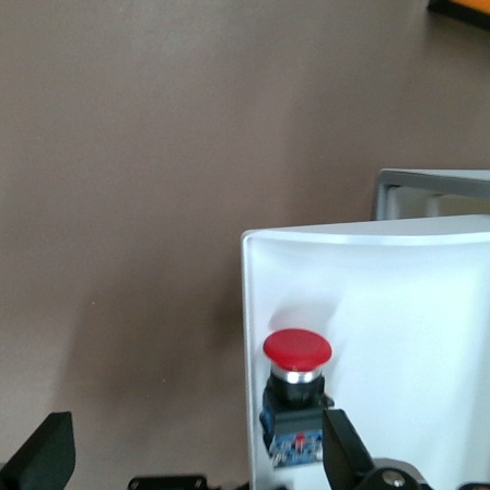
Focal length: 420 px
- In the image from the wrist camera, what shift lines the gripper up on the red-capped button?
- 2.0in to the right; 0.2in up.
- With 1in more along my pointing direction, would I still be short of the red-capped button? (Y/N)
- Y.
